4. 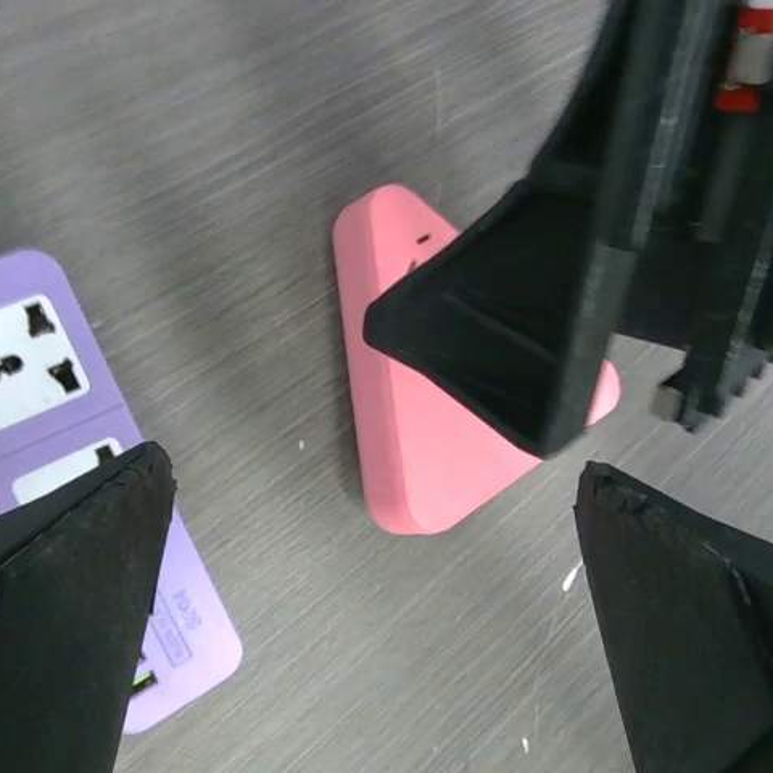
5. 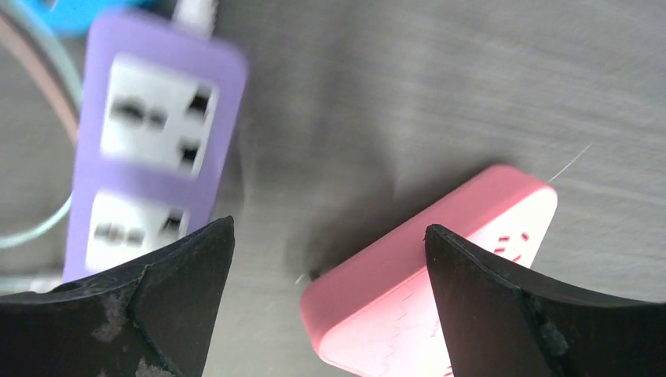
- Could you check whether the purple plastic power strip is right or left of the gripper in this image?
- Left.
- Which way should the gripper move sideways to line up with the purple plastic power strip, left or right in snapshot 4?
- Left.
